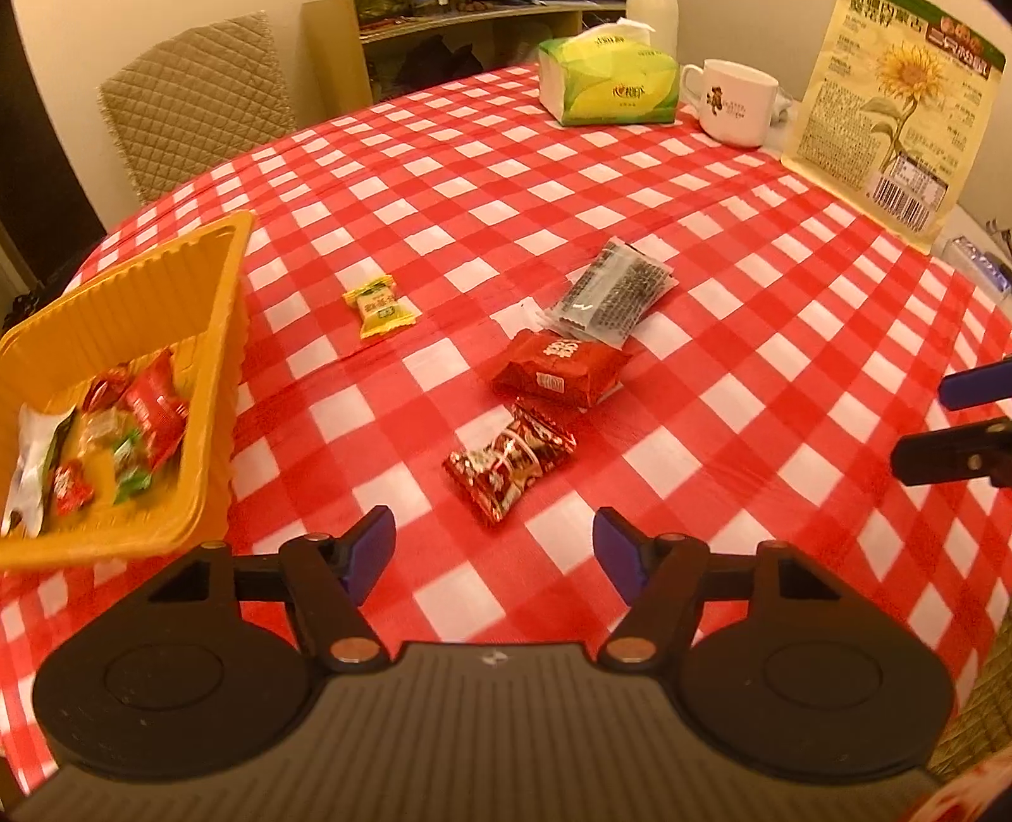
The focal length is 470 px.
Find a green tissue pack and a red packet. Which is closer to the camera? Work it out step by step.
Green tissue pack: at (608, 79), depth ~ 37.9 cm
Red packet: at (560, 368), depth ~ 20.4 cm
Depths: 20.4 < 37.9
Closer to the camera: red packet
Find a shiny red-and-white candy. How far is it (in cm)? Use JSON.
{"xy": [510, 462], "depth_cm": 19.3}
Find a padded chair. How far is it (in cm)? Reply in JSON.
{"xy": [190, 95], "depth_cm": 72.1}
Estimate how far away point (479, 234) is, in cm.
31.2
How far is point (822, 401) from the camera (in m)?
0.214
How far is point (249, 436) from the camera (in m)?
0.223
